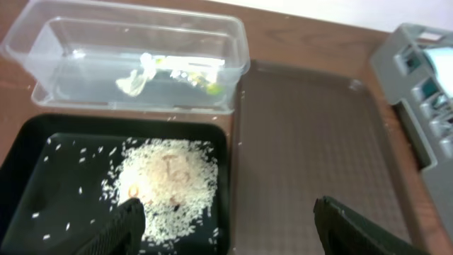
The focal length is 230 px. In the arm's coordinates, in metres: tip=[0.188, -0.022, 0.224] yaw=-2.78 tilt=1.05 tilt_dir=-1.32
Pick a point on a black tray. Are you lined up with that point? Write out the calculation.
Black tray: pixel (39, 183)
Spot straight below the gripper: (191, 254)
Offset right in the image ≈ -0.203 m
Offset up in the image ≈ 0.076 m
Image right, in the arm's axes = (cos(yaw), sin(yaw)) = (cos(-2.78), sin(-2.78)) = (-0.935, -0.354)
Image up, in the arm's axes = (-sin(yaw), cos(yaw)) = (0.354, -0.935)
Move = offset right · image right + offset up · image up = -0.203 · (-0.935, -0.354) + 0.076 · (0.354, -0.935) = (0.217, 0.001) m
Goal = tip + move = (0.188, -0.022) + (0.217, 0.001) = (0.405, -0.021) m
Length of the move = √(0.217² + 0.001²) = 0.217 m
Lined up (within 0.02 m)? 0.217 ≥ 0.02, so no
